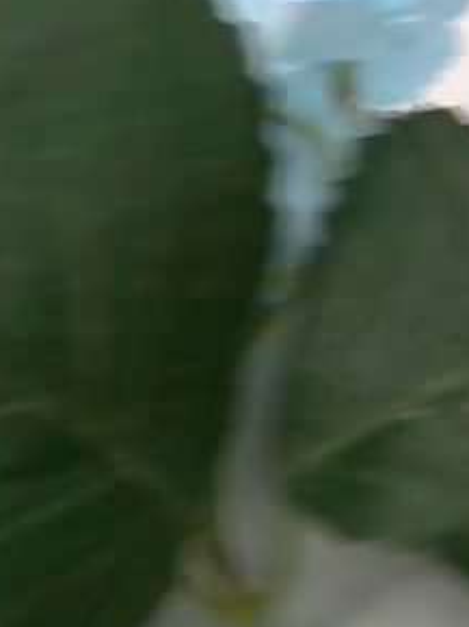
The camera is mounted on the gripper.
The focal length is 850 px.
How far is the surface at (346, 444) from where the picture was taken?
10.2 cm.
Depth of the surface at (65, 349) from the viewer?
Somewhere near 8.0 cm.
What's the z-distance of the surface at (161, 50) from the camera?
The camera is 8.5 cm from the surface at (161, 50).
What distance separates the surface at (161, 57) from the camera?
8.5 cm from the camera.
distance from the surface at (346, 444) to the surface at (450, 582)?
That's roughly 5.1 cm.
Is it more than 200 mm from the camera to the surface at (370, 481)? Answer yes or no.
no
